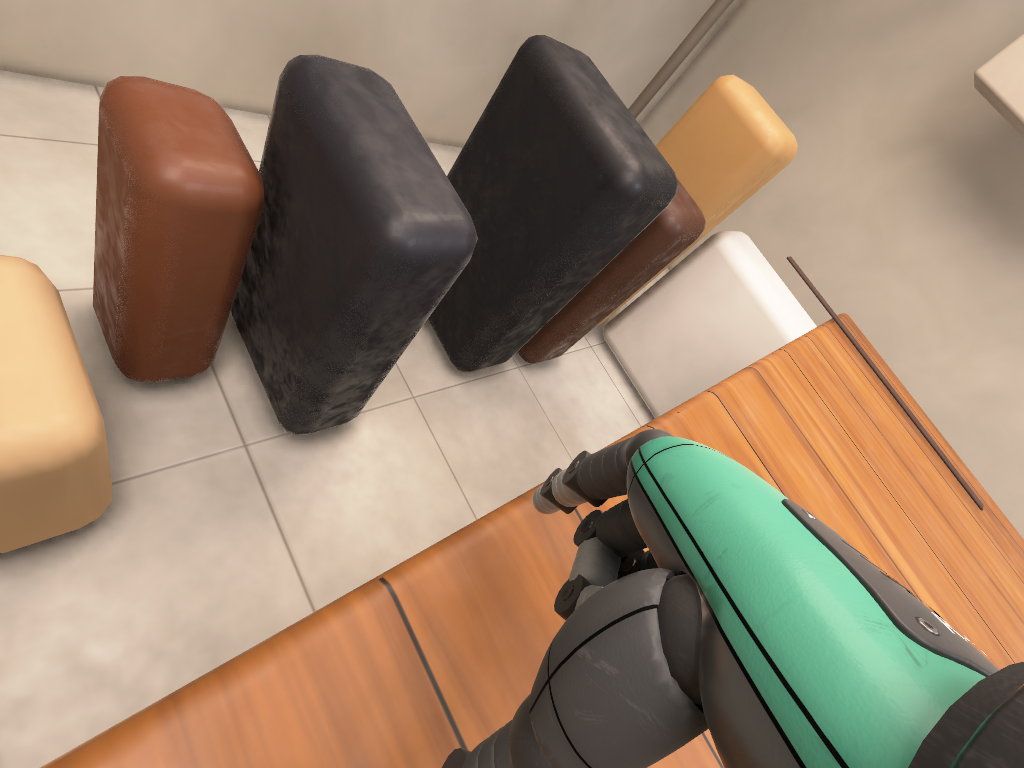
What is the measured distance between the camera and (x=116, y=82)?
60.5 centimetres

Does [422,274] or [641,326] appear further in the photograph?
[641,326]

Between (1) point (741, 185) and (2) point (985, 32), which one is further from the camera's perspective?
(2) point (985, 32)

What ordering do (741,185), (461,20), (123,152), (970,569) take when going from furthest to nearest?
(461,20)
(741,185)
(970,569)
(123,152)

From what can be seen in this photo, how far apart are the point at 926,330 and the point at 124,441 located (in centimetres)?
255.4

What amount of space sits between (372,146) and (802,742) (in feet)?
2.255

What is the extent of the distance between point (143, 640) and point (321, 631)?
767 millimetres

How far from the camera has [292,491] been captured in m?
0.940

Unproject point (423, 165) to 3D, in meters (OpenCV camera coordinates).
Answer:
(-0.122, -0.301, 0.650)

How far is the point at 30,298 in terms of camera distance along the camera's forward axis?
566 millimetres

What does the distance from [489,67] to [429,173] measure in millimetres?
1327

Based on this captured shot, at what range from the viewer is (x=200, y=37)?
3.831 ft

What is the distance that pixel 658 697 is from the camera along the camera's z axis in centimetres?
8.3

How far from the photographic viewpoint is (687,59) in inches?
86.38

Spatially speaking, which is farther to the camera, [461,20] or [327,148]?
[461,20]

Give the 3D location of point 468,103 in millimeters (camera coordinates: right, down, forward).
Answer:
(-164, -1055, 1772)

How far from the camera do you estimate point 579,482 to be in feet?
0.568

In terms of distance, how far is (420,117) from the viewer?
1.718 m

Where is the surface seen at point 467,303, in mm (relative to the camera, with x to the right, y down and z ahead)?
(-113, -205, 1198)

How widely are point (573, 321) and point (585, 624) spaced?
4.127ft

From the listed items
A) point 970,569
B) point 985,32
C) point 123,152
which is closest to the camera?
point 123,152

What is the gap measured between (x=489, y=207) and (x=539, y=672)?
1.078m

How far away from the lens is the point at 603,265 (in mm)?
1089
